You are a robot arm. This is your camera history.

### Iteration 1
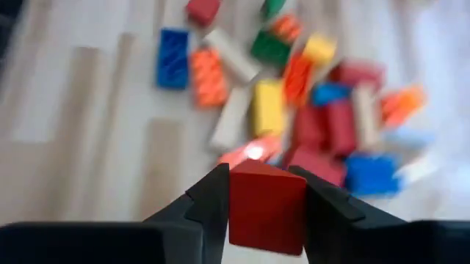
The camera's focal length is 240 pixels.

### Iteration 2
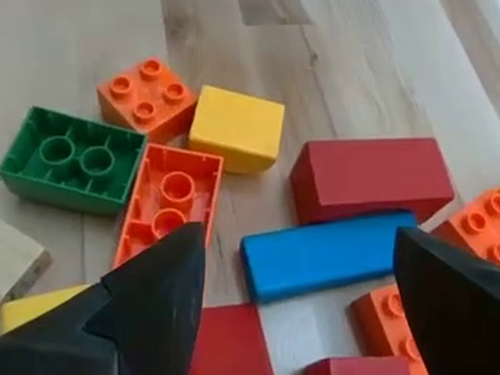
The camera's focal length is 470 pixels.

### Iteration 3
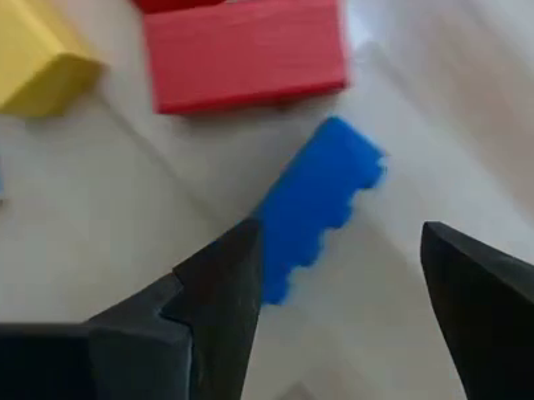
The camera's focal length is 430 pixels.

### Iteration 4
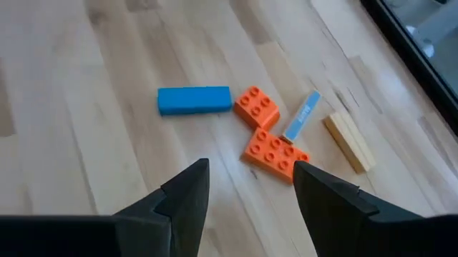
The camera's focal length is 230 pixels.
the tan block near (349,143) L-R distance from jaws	12.3 centimetres to the right
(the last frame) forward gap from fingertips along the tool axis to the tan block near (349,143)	14.6 centimetres
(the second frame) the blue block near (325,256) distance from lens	18.8 centimetres
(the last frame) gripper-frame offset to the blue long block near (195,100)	4.8 centimetres to the left; 0.1 centimetres up; 13.8 centimetres forward
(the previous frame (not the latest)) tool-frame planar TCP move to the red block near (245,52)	2.9 centimetres to the left; 4.2 centimetres up
